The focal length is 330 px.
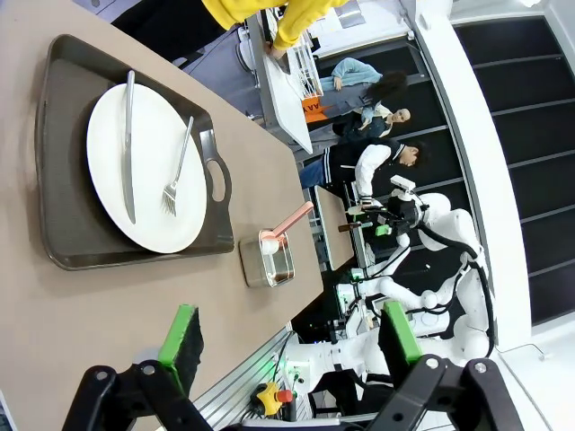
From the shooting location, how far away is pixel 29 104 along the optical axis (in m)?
0.261

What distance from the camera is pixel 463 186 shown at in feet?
14.199

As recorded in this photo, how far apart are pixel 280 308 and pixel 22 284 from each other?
0.648 meters

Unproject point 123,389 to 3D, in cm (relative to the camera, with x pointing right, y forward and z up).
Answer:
(-5.5, 9.0, -5.7)

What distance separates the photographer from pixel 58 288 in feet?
0.890

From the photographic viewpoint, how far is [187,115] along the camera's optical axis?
56.4cm

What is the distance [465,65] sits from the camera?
12.780ft

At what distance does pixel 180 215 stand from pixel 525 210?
4914 mm

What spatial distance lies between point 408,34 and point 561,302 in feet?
15.769

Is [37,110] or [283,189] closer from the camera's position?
[37,110]

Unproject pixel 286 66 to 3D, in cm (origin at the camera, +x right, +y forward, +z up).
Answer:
(-0.3, 155.7, 79.1)

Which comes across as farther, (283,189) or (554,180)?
(554,180)

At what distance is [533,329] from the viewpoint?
3.733m

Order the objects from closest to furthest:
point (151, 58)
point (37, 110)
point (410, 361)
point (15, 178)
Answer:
point (410, 361) < point (15, 178) < point (37, 110) < point (151, 58)

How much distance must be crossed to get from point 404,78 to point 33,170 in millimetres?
3058

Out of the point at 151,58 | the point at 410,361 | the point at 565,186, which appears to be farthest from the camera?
the point at 565,186

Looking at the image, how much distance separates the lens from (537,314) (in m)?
3.775

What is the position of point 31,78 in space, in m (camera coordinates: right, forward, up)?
(-0.291, 0.264, 0.162)

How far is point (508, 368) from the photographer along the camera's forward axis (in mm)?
3170

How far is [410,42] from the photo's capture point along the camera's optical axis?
4.317m

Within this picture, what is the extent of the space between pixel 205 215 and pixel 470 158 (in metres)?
4.436

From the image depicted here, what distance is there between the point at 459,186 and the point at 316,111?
2.696 metres

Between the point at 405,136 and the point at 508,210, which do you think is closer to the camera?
the point at 508,210
